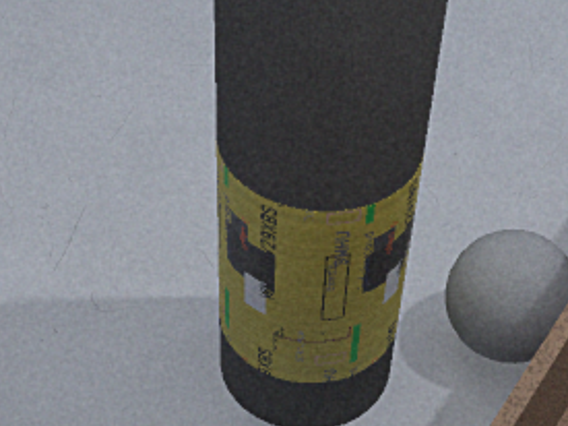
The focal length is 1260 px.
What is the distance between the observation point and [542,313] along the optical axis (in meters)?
0.601

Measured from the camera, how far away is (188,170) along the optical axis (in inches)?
29.07

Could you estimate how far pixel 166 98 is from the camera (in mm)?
782

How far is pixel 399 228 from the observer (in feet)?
1.750

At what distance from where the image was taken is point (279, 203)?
0.504 m

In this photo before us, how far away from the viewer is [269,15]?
449 millimetres
